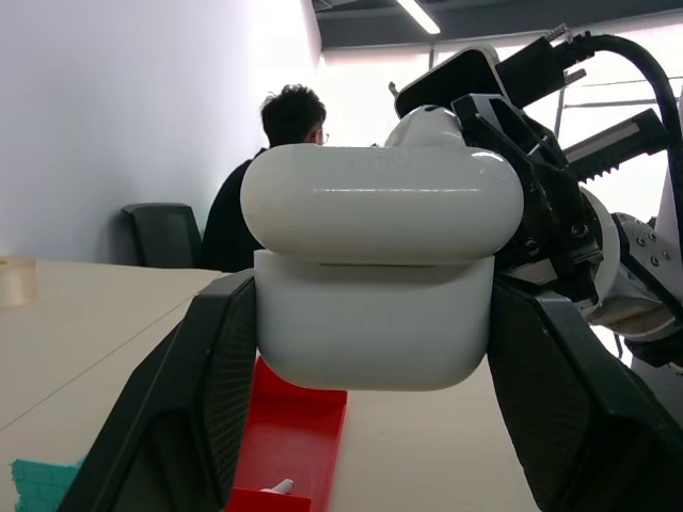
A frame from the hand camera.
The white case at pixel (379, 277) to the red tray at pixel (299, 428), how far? 27.6 cm
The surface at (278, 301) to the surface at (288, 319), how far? 0.4 cm
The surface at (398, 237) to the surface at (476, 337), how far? 2.8 cm
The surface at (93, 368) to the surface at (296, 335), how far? 40.1 cm
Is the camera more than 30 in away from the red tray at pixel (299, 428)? no
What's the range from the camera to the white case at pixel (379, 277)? 8.6 cm
